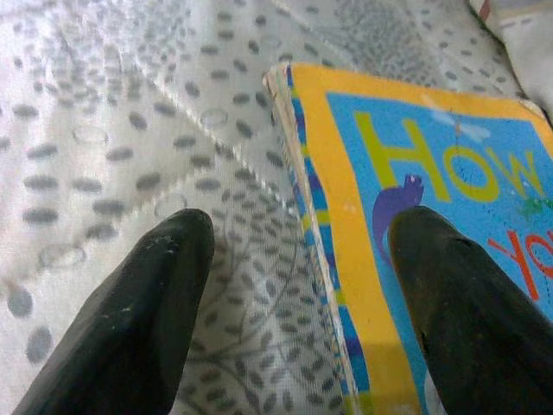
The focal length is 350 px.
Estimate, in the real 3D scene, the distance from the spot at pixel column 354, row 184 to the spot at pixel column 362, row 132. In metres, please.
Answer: Roughly 0.029 m.
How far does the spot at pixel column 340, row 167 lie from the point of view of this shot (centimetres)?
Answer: 13.8 cm, roughly.
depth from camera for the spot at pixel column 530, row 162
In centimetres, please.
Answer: The camera is 17.8 cm from the spot at pixel column 530, row 162.
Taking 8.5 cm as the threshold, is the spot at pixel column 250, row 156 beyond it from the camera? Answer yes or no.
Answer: yes
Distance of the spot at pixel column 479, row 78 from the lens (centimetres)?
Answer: 21.0 cm.
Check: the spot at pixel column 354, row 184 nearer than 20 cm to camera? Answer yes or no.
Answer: yes
